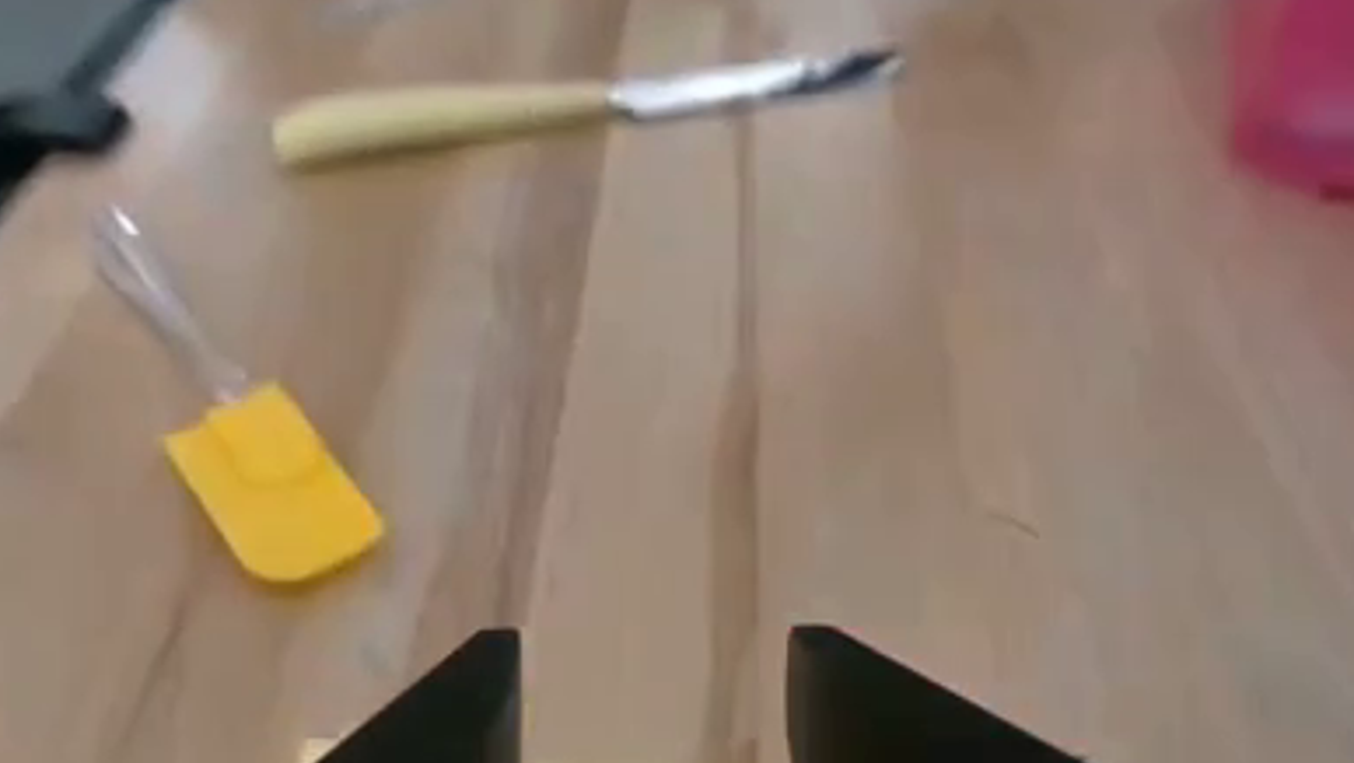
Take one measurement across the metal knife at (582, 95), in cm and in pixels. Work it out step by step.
Physical size ≈ 21.3 cm
Edge pixels: (273, 136), (897, 54)
Size in the image = √((897 − 273)² + (136 − 54)²) = 629 px
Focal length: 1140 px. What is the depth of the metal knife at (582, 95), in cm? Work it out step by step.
Distance from the camera = focal length × physical size / size in the image = 1140 × 21.3 / 629 = 38.6 cm
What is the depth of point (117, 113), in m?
0.376
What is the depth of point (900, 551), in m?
0.241
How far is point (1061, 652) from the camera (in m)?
0.222
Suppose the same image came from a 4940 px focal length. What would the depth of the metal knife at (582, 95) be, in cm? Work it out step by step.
Distance from the camera = focal length × physical size / size in the image = 4940 × 21.3 / 629 = 167.3 cm
